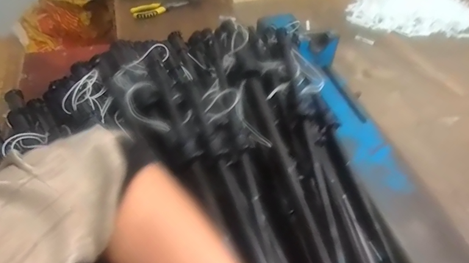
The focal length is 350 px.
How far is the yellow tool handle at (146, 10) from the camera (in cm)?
90.8
